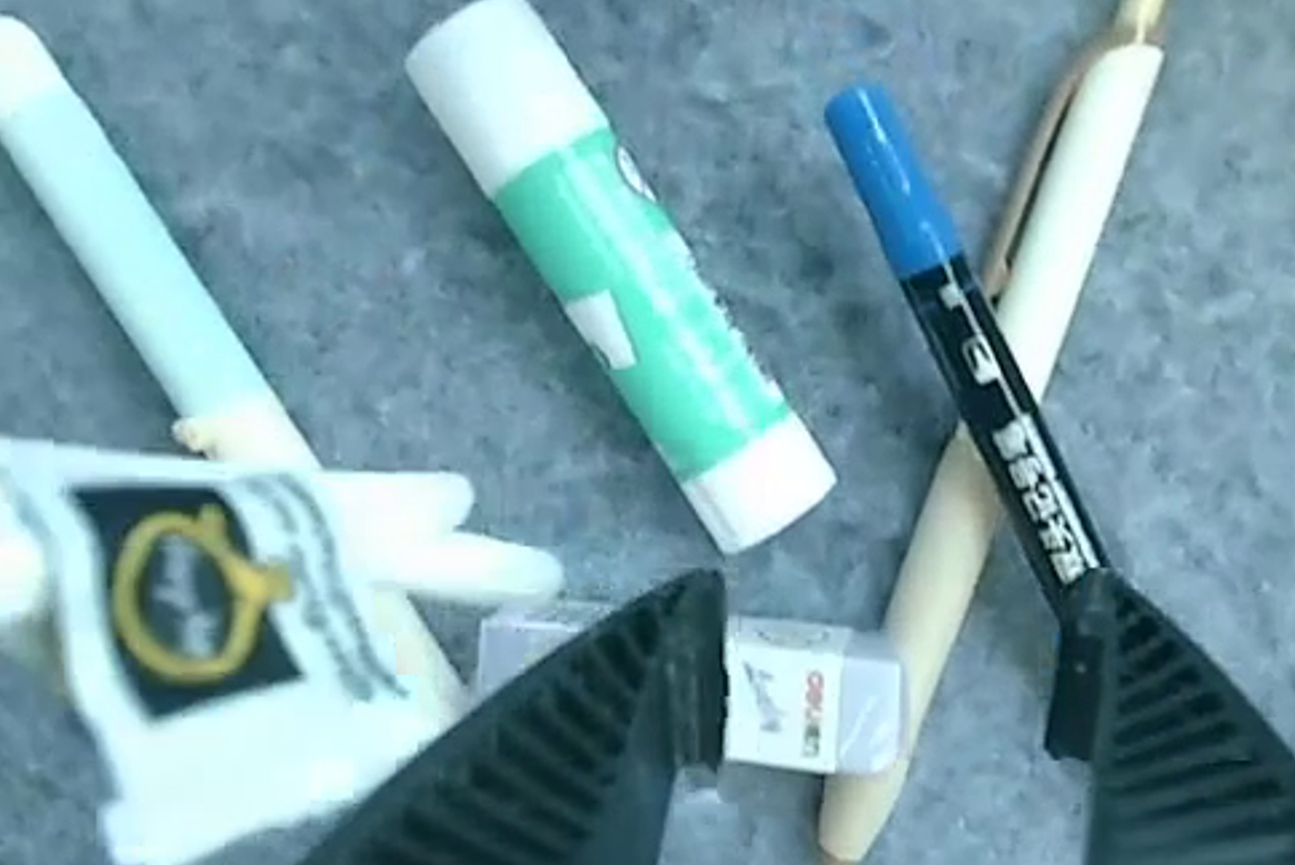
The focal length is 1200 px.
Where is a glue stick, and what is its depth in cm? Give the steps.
Location: (493, 73)
Opposite edges: (452, 15), (789, 524)
Apparent size = sqrt((789 - 452)^2 + (524 - 15)^2) = 610 px
Actual size: about 8.3 cm
Depth = focal length * actual size / apparent size = 1200 * 8.3 / 610 = 16.3 cm
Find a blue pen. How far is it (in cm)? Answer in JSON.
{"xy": [916, 228], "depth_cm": 16.3}
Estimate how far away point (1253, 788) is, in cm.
9.5
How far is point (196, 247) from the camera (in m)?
0.18
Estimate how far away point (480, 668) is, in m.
0.18
